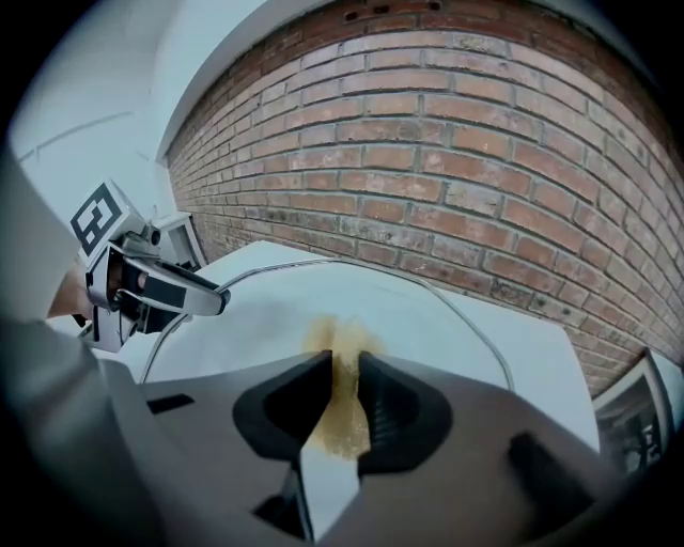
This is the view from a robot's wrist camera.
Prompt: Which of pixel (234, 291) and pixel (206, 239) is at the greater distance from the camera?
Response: pixel (206, 239)

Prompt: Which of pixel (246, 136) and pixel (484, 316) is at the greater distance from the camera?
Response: pixel (246, 136)

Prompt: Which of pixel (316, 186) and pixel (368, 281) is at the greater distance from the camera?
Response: pixel (316, 186)

